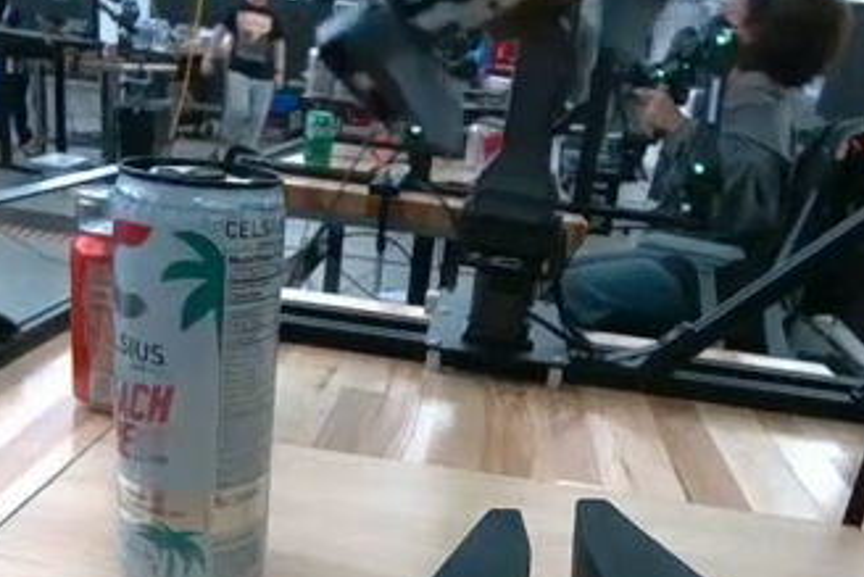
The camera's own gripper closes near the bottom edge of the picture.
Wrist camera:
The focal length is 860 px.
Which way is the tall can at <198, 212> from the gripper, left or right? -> left
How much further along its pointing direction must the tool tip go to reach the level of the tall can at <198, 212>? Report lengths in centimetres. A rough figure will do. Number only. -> 19
